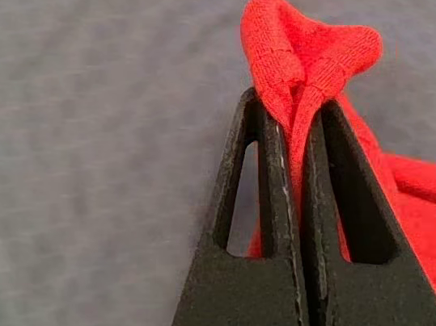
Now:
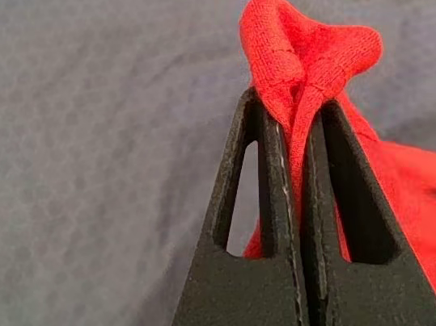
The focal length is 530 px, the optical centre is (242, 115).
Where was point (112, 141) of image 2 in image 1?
[126, 145]
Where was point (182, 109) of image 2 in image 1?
[231, 96]
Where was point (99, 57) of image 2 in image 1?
[108, 16]
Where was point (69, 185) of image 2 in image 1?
[64, 212]
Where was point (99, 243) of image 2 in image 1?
[107, 301]
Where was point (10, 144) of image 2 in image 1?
out of view
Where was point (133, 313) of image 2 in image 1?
out of view
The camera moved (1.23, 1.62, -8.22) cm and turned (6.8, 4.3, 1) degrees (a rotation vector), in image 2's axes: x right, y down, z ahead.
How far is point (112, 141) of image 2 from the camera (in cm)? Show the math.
Same point in image 1: (126, 145)
Lens distortion: small
Corrected for the turn = (126, 145) rotated by (-6.8, -4.3, -1) degrees = (83, 213)
Disparity in y = 213 - 141 = 72 px
Pixels from centre = 213 - 115 = 98 px
Depth = (focal length * move down - pixels from centre * move ahead) / disparity = (530 * 1.62 - 98 * (-8.22)) / 72 = (858.6 - (-805.56)) / 72 = 1664.16 / 72 = 23.1 cm
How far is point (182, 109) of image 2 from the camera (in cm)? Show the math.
Same point in image 1: (231, 96)
Lens distortion: small
Corrected for the turn = (231, 96) rotated by (-6.8, -4.3, -1) degrees = (191, 160)
Disparity in y = 160 - 109 = 51 px
Pixels from centre = 160 - 115 = 45 px
Depth = (focal length * move down - pixels from centre * move ahead) / disparity = (530 * 1.62 - 45 * (-8.22)) / 51 = (858.6 - (-369.9)) / 51 = 1228.5 / 51 = 24.1 cm
